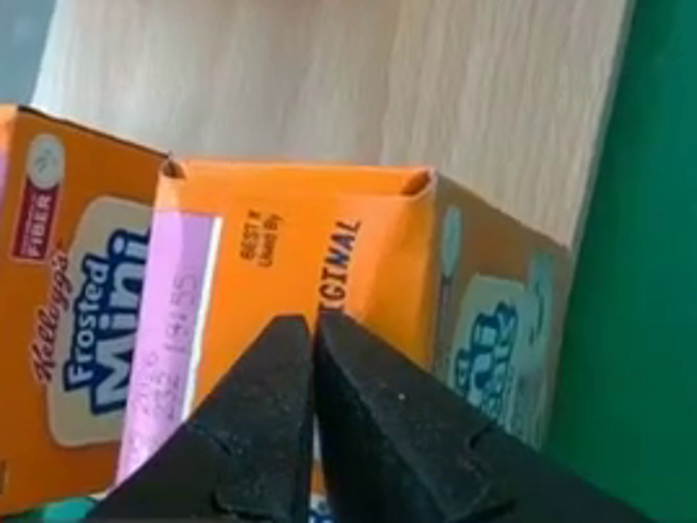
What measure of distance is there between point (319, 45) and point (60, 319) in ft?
0.42

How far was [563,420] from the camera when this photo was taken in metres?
0.26

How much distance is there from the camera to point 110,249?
16.1 centimetres

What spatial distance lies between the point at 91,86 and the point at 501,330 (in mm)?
185

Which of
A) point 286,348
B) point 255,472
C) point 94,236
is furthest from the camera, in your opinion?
point 94,236

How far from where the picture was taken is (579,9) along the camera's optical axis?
22.0 centimetres

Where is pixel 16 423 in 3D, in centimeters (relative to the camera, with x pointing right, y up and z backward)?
(-5.9, -2.9, -14.4)

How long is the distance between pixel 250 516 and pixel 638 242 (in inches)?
8.33

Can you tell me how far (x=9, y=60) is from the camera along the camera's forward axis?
140.9cm

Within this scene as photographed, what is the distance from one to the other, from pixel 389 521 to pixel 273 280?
0.04 meters

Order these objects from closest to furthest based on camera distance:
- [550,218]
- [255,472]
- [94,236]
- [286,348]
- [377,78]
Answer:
[255,472] → [286,348] → [94,236] → [550,218] → [377,78]

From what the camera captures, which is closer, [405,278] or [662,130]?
[405,278]

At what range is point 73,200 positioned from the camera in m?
0.15

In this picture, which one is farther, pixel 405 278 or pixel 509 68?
pixel 509 68

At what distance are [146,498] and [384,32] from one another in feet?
0.65

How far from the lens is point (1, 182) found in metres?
0.14

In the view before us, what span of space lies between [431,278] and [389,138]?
0.431 ft

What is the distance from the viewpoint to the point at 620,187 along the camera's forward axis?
0.832ft

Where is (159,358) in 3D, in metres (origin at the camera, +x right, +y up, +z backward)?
(-0.027, -0.014, -0.117)

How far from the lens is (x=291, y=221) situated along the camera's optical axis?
112 millimetres

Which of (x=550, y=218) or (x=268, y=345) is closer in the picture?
(x=268, y=345)

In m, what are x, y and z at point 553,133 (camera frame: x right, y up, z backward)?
(0.051, 0.033, -0.220)

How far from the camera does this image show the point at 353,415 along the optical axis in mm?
84
